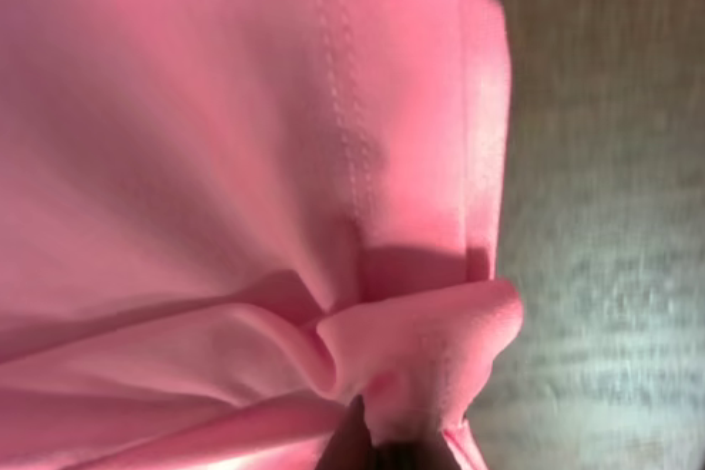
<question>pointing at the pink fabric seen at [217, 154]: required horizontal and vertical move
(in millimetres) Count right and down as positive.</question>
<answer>-28, -54</answer>
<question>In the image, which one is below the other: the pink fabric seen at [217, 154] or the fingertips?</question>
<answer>the fingertips</answer>
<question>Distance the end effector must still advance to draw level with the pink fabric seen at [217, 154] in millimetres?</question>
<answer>5</answer>
